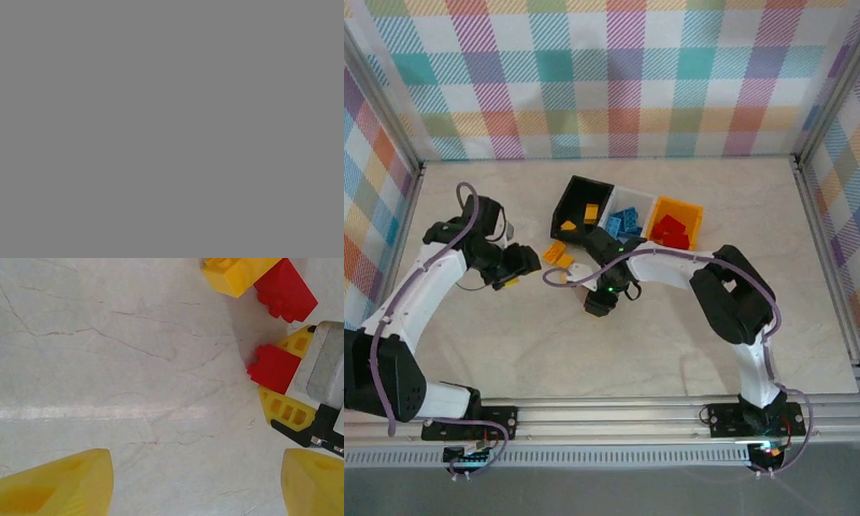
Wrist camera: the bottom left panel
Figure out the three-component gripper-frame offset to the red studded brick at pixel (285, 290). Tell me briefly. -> 2.4 in to the right, 0.2 in up and 5.9 in forward from the fingertips.
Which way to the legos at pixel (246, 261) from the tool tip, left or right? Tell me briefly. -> That's right.
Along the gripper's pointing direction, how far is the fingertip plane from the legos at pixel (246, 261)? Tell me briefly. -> I'd say 5.4 in.
